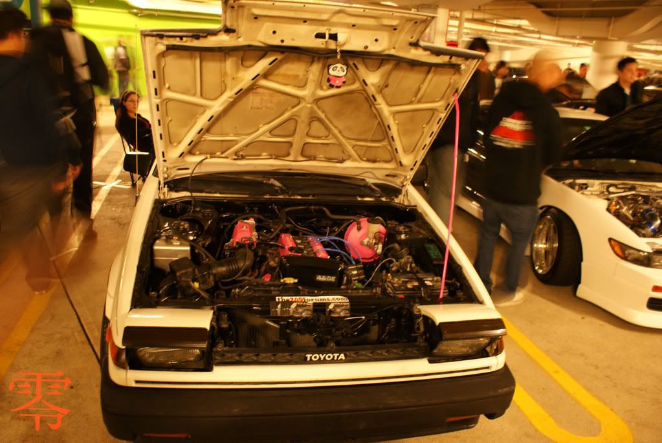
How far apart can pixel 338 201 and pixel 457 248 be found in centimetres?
78

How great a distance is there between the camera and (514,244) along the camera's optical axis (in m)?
3.56

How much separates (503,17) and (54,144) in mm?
18053

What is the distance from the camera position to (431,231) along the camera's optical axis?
108 inches

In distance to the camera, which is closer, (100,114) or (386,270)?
(386,270)

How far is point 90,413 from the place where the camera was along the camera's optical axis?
2.41 metres

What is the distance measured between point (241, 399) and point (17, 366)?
5.97 ft

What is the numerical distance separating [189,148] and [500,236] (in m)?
3.38

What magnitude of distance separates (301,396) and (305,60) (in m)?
1.63

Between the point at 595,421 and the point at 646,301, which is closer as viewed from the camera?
the point at 595,421

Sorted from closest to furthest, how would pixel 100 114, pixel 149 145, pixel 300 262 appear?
pixel 300 262, pixel 149 145, pixel 100 114

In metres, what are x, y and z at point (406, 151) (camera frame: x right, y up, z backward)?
(0.49, 0.46, -2.99)

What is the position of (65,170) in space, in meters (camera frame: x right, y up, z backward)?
(-1.80, 0.35, -3.08)

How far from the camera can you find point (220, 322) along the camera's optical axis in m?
1.97

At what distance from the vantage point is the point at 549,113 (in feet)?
10.1

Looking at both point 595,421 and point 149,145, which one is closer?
point 595,421

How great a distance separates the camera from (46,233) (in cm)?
383

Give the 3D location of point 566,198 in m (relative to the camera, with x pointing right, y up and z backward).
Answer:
(1.97, 0.19, -3.81)

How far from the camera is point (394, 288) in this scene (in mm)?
2291

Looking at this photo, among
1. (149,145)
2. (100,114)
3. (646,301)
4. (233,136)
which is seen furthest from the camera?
(100,114)

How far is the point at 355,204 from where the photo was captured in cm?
293

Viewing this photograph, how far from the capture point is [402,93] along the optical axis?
2646mm

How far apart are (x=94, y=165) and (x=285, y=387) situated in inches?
258
